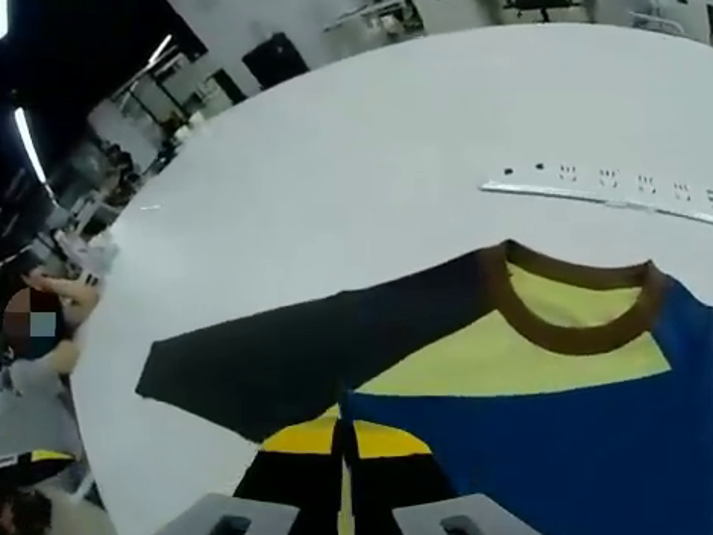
If I'm looking through this camera, how far away is the white strip at [609, 197] in inches? Answer in JSON. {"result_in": 8.4}
Please identify which of the spot at pixel [123, 270] and the spot at pixel [323, 256] is nearest the camera. Answer in JSON. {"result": "spot at pixel [323, 256]"}
Less than 10 in from the camera: is that where the garment at [578, 432] is? Answer in JSON. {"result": true}
whats closer to the camera the spot at pixel [595, 319] or the spot at pixel [90, 375]
Answer in JSON. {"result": "spot at pixel [595, 319]"}
Which is further off, the spot at pixel [181, 137] or the spot at pixel [217, 228]? Answer in JSON. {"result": "spot at pixel [181, 137]"}
Say the depth of the spot at pixel [536, 56]. Use inches. Answer in JSON. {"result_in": 15.7}
